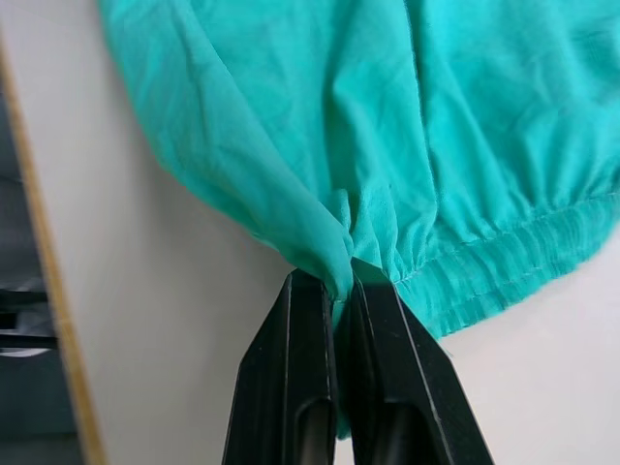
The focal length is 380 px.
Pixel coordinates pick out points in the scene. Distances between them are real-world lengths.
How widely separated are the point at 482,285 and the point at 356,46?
0.088 meters

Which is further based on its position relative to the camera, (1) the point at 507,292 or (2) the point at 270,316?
(1) the point at 507,292

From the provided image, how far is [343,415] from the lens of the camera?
2.81 inches

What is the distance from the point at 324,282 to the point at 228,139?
4.2 cm

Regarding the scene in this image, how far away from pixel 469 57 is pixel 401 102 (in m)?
0.039

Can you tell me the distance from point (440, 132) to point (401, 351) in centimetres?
8.9

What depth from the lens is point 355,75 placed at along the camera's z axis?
123mm

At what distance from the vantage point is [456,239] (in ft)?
0.402

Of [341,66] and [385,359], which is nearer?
[385,359]

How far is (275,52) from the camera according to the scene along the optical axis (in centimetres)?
12.3

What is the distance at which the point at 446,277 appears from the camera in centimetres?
11.7

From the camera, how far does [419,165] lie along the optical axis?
11.9cm

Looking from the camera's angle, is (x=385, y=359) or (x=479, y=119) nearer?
(x=385, y=359)

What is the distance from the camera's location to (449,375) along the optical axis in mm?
61

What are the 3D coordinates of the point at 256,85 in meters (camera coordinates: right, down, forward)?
(-0.017, -0.046, 0.120)

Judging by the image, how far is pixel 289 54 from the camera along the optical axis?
0.124 metres

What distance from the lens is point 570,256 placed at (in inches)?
5.15

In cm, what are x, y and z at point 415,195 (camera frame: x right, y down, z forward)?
(3.3, -1.1, 11.7)

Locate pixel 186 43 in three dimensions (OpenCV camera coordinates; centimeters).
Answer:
(-3.9, -5.9, 11.8)

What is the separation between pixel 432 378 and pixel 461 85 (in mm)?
113
